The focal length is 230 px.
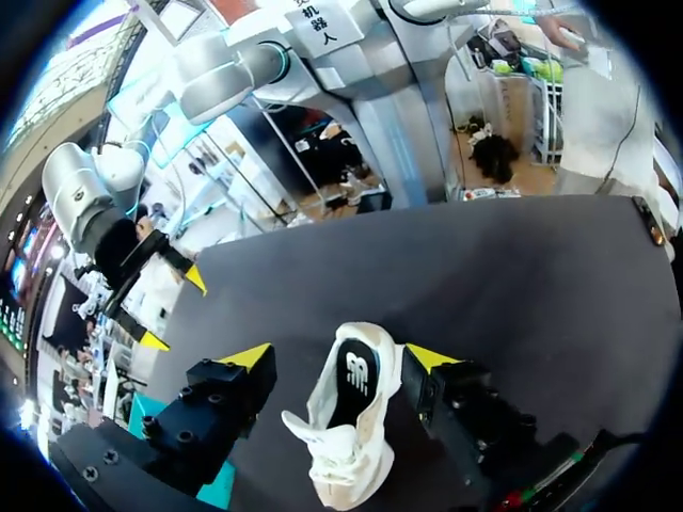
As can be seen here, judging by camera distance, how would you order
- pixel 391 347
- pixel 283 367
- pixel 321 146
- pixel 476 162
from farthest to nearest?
pixel 321 146 > pixel 476 162 > pixel 283 367 > pixel 391 347

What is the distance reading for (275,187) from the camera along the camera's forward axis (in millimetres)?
2013

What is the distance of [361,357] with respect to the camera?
257 millimetres

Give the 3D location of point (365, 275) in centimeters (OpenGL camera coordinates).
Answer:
(5.0, -2.8, -43.4)

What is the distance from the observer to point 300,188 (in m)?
2.132

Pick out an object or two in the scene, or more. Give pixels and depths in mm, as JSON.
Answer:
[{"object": "shoe", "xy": [347, 415], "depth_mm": 262}]

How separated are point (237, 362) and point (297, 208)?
2.242 m

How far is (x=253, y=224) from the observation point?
5.487ft

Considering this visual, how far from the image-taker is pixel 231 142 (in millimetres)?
2474

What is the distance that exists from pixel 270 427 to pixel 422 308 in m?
0.352

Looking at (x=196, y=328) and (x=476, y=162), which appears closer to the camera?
(x=196, y=328)

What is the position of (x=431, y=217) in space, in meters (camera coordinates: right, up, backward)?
(0.193, 0.093, -0.440)

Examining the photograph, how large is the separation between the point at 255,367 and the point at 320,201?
7.002 feet

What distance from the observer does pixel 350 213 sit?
1822mm

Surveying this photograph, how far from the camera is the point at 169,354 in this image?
1.999ft

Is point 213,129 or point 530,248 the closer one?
point 530,248

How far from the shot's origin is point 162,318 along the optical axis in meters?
1.126

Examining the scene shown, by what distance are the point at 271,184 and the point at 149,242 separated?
195.1cm
